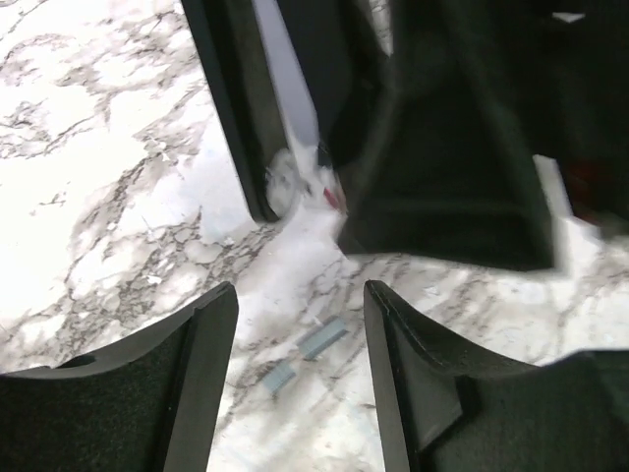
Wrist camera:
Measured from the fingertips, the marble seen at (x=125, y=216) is 17 cm away.
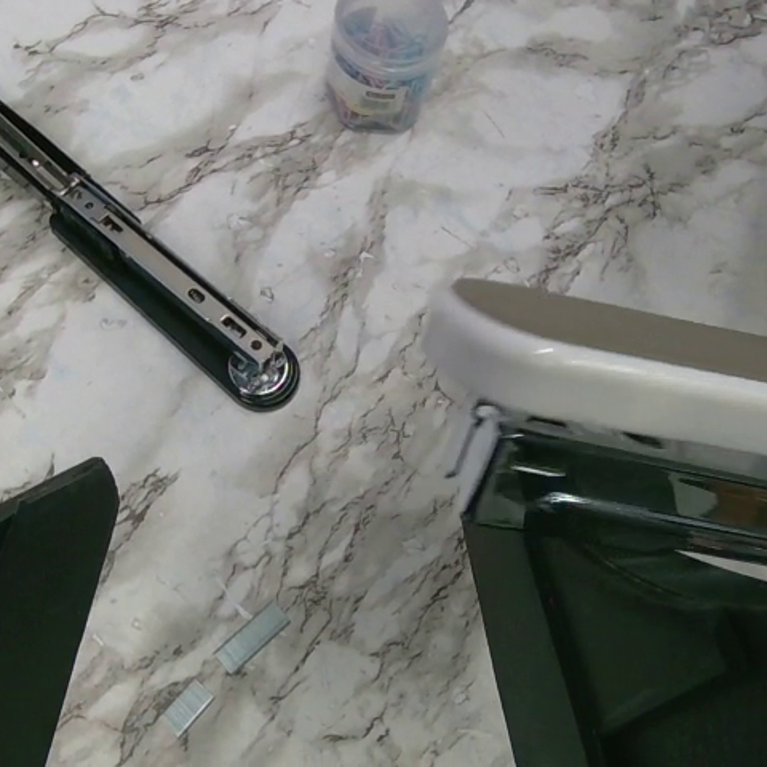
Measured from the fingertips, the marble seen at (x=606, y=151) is 33 cm away.
